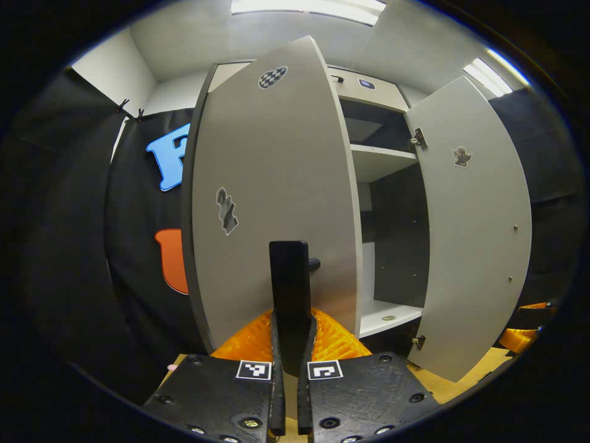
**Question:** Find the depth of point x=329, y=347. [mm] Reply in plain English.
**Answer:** From the lens, point x=329, y=347 is about 73 mm away.

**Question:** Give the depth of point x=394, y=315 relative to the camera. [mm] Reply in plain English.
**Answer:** Point x=394, y=315 sits 368 mm from the camera.

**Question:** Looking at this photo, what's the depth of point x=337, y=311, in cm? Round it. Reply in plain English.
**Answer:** From where the picture was taken, point x=337, y=311 is about 13 cm away.

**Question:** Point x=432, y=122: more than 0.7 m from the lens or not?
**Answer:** no

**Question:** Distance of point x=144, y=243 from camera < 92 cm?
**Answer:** yes

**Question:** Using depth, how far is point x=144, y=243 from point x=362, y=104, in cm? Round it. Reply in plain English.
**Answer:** Between point x=144, y=243 and point x=362, y=104, the distance is 88 cm.

